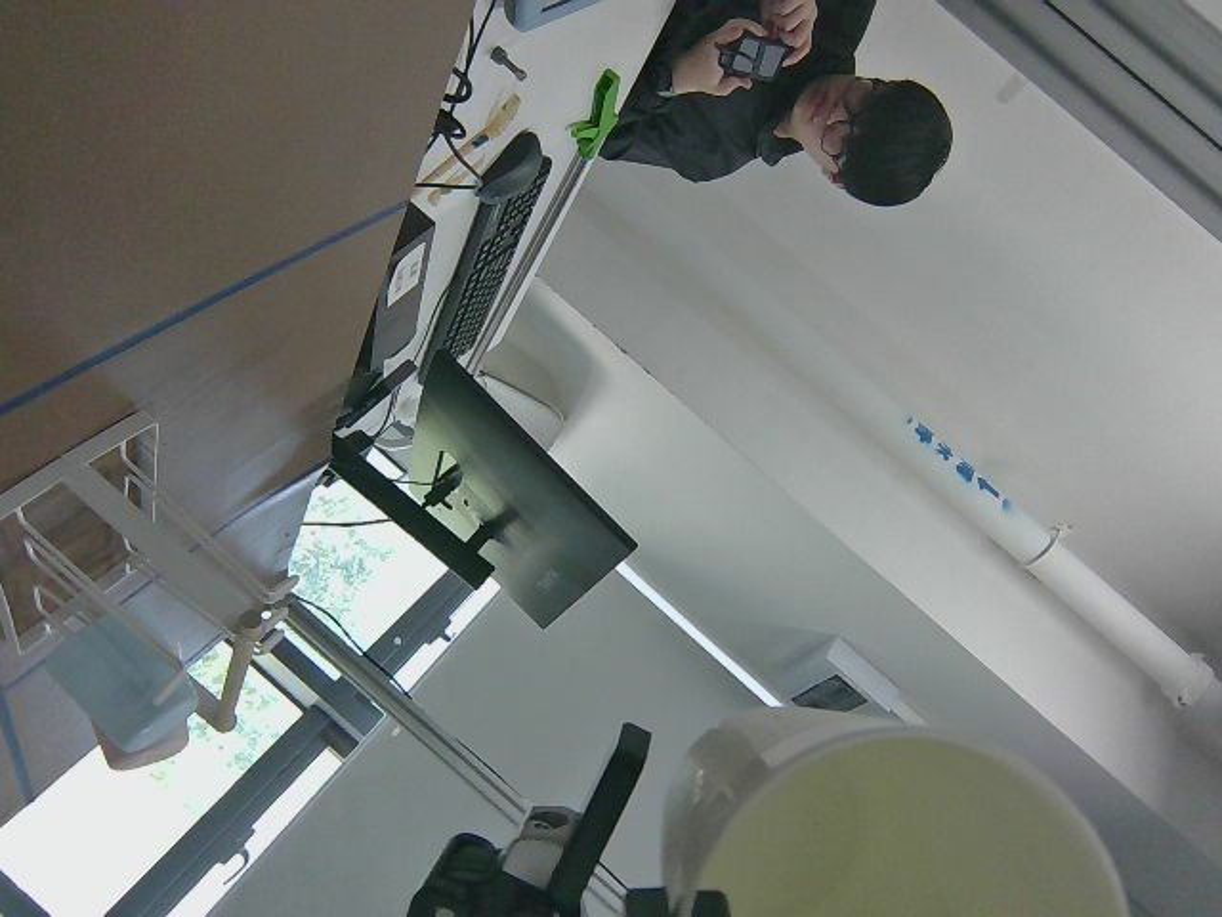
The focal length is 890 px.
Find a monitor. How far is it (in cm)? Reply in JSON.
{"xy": [485, 478], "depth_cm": 110.9}
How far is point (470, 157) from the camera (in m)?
1.04
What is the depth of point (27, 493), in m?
0.57
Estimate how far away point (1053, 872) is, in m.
0.21
